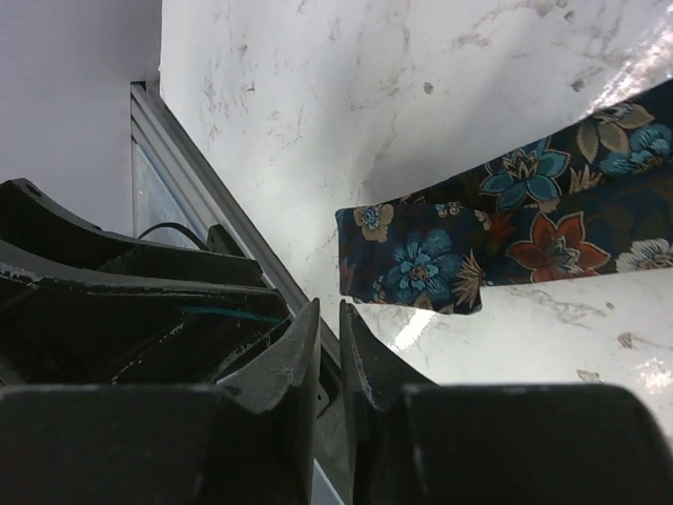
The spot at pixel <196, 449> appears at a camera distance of 43 millimeters.
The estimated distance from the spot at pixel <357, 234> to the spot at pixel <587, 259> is 93 millimeters.
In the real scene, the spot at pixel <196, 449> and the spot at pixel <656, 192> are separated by 144 millimeters, point to point.
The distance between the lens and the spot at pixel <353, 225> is 194 millimeters.
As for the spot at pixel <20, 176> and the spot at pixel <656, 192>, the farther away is the spot at pixel <20, 176>.
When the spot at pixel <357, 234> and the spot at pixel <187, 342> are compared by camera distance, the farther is the spot at pixel <357, 234>.
